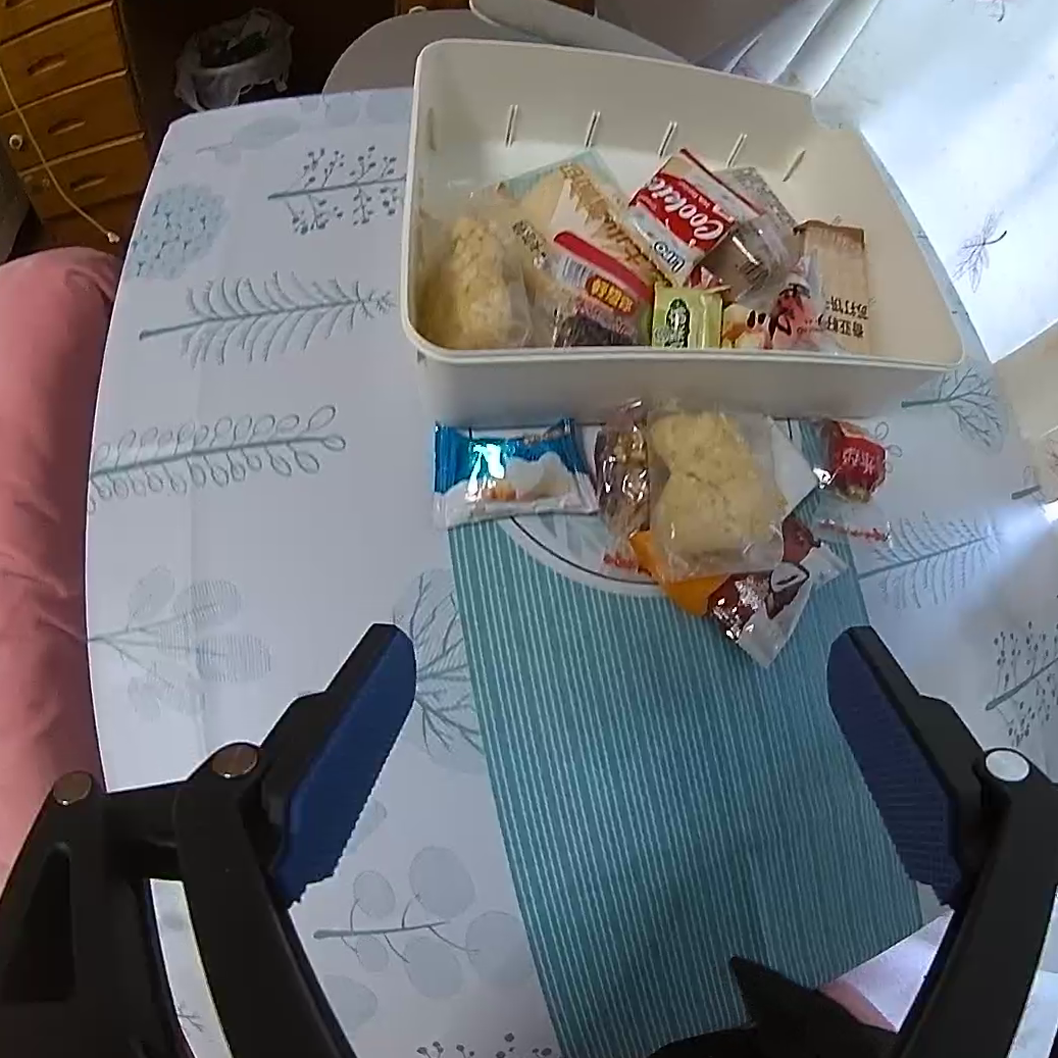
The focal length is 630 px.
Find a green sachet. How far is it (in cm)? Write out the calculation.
Location: (681, 313)
Edge pixels: (651, 317), (722, 320)
Apparent size = √((722 − 651)² + (320 − 317)²) = 71 px
True size ≈ 4.0 cm
Depth = focal length × true size / apparent size = 630 × 4.0 / 71 = 35.5 cm
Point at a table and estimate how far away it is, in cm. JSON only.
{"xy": [232, 493], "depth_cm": 27.5}
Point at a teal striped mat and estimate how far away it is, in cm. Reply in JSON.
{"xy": [681, 798], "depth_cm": 28.1}
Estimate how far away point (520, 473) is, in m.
0.298
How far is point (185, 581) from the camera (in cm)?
25.3
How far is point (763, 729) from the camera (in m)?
0.305
